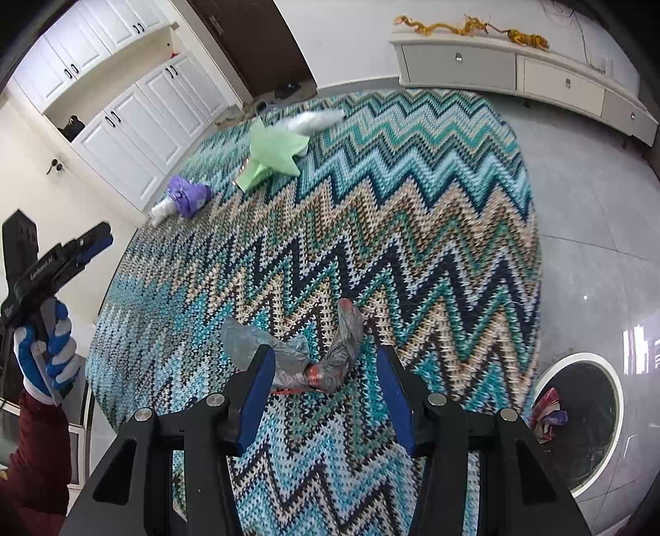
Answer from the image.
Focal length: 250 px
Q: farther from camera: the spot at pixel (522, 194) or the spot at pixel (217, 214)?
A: the spot at pixel (217, 214)
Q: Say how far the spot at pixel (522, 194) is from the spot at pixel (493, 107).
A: ~0.184 m
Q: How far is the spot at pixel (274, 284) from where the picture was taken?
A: ~0.210 m
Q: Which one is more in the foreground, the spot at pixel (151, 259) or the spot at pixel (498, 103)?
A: the spot at pixel (151, 259)
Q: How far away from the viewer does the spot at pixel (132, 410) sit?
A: ~0.207 m
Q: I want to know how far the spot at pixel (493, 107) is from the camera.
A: ~0.223 m
